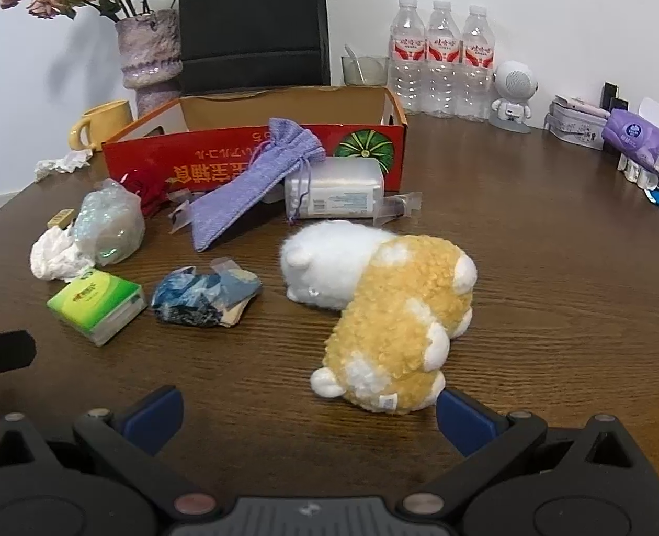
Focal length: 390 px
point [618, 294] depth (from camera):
10 in.
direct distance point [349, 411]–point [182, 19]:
27 in.
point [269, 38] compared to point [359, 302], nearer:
Point [359, 302].
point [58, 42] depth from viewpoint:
26 in.
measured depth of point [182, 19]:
22 in.
